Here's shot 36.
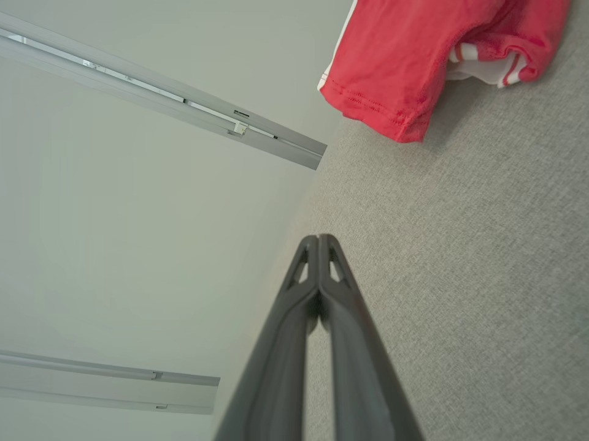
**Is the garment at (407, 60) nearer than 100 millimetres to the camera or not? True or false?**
False.

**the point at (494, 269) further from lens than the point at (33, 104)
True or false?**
False.

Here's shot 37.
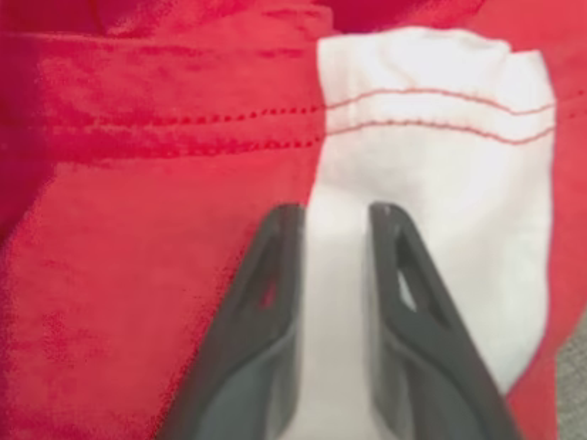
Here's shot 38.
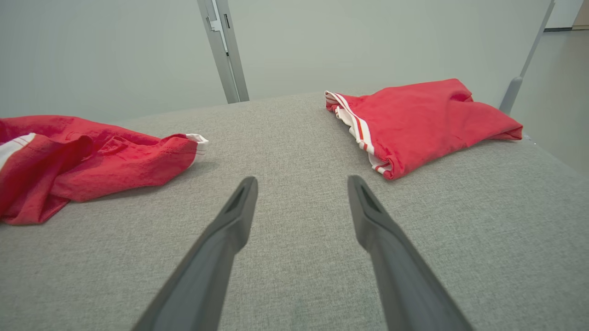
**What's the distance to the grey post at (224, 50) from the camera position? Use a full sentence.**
Measured from the camera, the grey post at (224, 50) is 602 millimetres away.

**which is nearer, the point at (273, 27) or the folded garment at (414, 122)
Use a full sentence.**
Between the folded garment at (414, 122) and the point at (273, 27), the nearer to the camera turns out to be the folded garment at (414, 122).

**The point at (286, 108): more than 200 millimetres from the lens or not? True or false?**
True.

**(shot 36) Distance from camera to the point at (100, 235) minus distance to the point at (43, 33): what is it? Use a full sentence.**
Compared with the point at (43, 33), the point at (100, 235) is farther from the lens by 225 millimetres.

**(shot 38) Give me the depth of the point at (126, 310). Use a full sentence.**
The range from the camera to the point at (126, 310) is 156 millimetres.

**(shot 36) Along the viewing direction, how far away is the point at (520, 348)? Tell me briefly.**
The scene depth at the point at (520, 348) is 133 millimetres.

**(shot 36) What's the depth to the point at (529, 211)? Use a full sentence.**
From the lens, the point at (529, 211) is about 144 millimetres away.

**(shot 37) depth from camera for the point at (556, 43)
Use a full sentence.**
The point at (556, 43) lies at roughly 143 millimetres from the camera.

